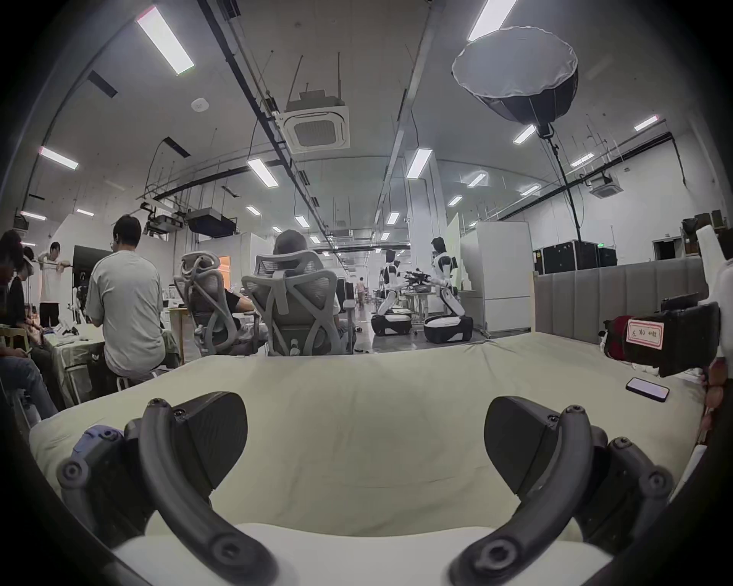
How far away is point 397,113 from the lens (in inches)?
155.06

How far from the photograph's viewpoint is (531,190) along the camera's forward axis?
634.2 cm

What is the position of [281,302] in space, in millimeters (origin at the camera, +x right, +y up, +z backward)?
(-420, -44, -1007)

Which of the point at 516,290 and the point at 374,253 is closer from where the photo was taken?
the point at 516,290

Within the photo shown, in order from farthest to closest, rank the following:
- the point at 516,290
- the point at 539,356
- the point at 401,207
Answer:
the point at 401,207, the point at 516,290, the point at 539,356

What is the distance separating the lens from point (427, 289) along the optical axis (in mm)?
3658

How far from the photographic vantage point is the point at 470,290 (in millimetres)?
3373

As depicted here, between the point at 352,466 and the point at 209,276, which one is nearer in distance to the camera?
the point at 352,466

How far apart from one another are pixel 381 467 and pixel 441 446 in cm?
12.5

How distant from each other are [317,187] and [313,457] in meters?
8.145

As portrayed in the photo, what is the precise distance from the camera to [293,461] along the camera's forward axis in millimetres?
309

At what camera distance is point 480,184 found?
21.650 ft

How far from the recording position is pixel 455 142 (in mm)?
5018

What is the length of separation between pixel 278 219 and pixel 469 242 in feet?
23.074

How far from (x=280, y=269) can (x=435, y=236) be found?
5.641m

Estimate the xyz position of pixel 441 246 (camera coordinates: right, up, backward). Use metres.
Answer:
(1.098, 0.697, -3.053)

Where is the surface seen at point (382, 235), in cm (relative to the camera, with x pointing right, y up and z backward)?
(56.1, 218.1, -794.8)

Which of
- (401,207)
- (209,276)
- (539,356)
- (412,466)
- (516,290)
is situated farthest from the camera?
(401,207)

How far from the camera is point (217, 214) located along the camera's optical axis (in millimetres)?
5245

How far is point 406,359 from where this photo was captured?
3.073 feet

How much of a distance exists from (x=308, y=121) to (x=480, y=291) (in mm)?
3595

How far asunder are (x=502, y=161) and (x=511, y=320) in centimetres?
618.6

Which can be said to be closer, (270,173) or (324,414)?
(324,414)
